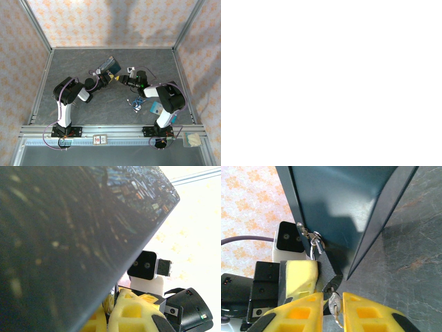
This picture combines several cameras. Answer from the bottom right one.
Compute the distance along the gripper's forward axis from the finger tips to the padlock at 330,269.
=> 1.5 cm.
